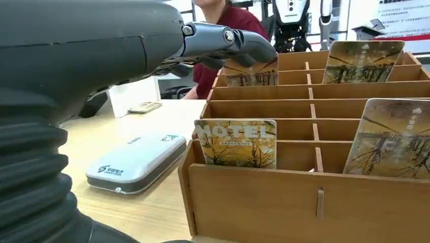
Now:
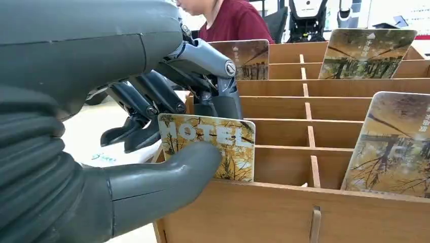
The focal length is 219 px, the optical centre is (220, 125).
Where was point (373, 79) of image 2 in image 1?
[370, 83]
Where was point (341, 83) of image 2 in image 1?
[342, 87]
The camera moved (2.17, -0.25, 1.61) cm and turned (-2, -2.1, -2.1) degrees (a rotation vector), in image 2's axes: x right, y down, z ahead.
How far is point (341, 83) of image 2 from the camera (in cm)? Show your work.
In image 1: (342, 87)
Lens distortion: small
Corrected for the turn = (342, 87) rotated by (2, 2.1, 2.1) degrees = (355, 83)
Shift in x = 355 − 341 = 14 px
Pixels from centre = 355 − 220 = 135 px
Depth = (focal length × move right − pixels from centre × move ahead) / shift = (219 × 2.17 − 135 × 1.61) / 14 = (475.23 − 217.35) / 14 = 257.88 / 14 = 18.4 cm
